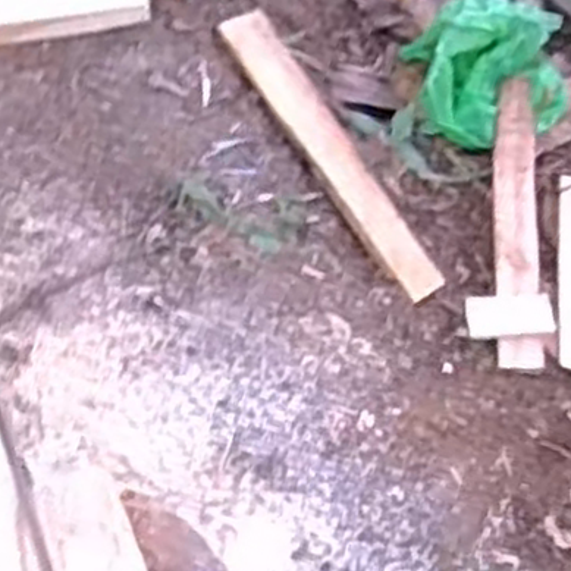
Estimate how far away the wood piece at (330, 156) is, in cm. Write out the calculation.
Opposite edges: (236, 17), (430, 296)
Real size ~ 28.9 cm
Size in the image = sqrt((430 - 236)**2 + (296 - 17)**2) = 340 px
Focal length ~ 1100 px
Distance = focal length * real size / size in the image = 1100 * 28.9 / 340 = 93.5 cm
